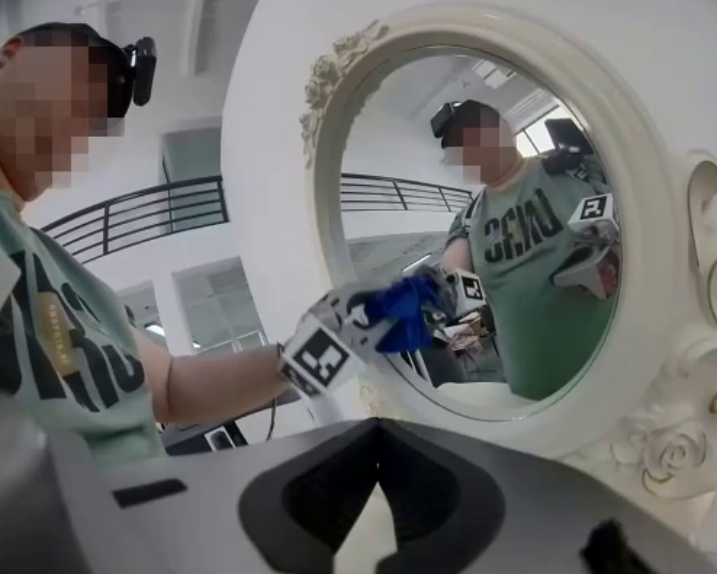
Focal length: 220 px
<question>Is pixel (334,239) in excess of 30 centimeters from the lens?
(1) Yes (2) No</question>
<answer>(1) Yes</answer>
<question>Measured from the camera, is pixel (562,441) farther than pixel (324,287)?
(1) Yes (2) No</question>
<answer>(2) No</answer>
<question>Depth reading at pixel (423,281)?
(1) 124 centimeters (2) 16 centimeters (3) 63 centimeters (4) 32 centimeters</question>
<answer>(4) 32 centimeters</answer>
<question>how far is it pixel (334,239) to pixel (385,297)
(1) 22 centimeters (2) 11 centimeters</question>
<answer>(1) 22 centimeters</answer>
<question>How far off is pixel (341,445) from pixel (324,287)?
(1) 24 centimeters (2) 42 centimeters</question>
<answer>(2) 42 centimeters</answer>
